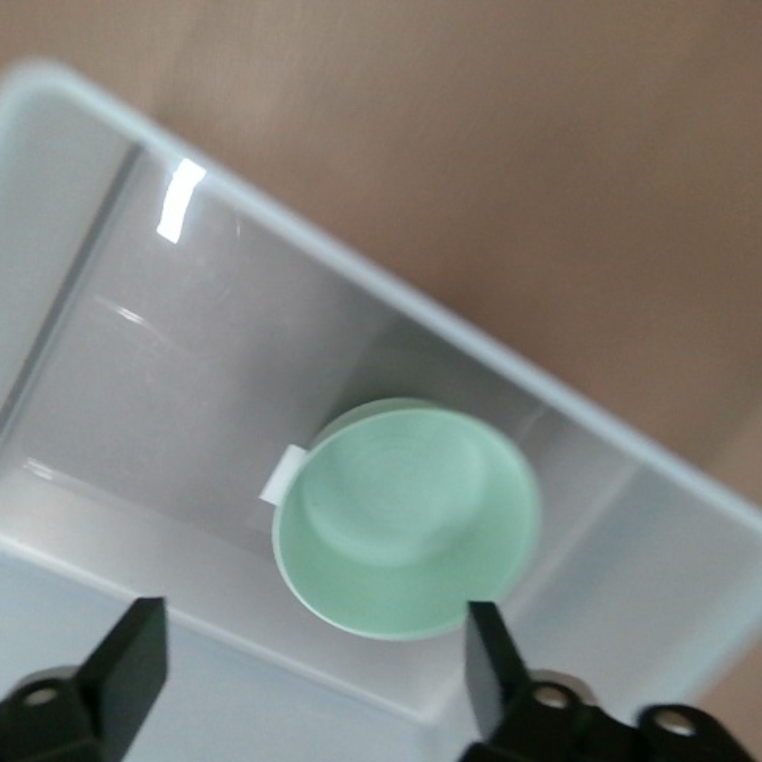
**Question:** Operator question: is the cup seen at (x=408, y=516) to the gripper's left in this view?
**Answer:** No

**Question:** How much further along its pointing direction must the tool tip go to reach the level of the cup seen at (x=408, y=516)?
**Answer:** 16.0cm

